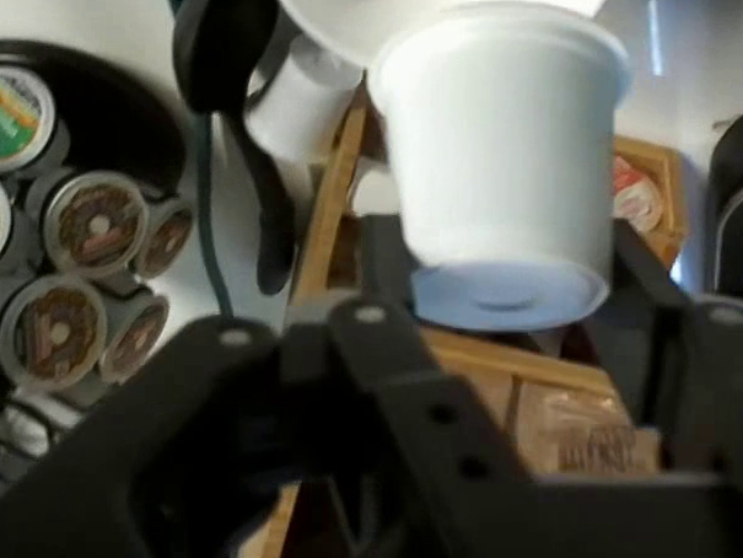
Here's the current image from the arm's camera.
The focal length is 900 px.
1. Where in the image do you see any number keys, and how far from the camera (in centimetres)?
not visible
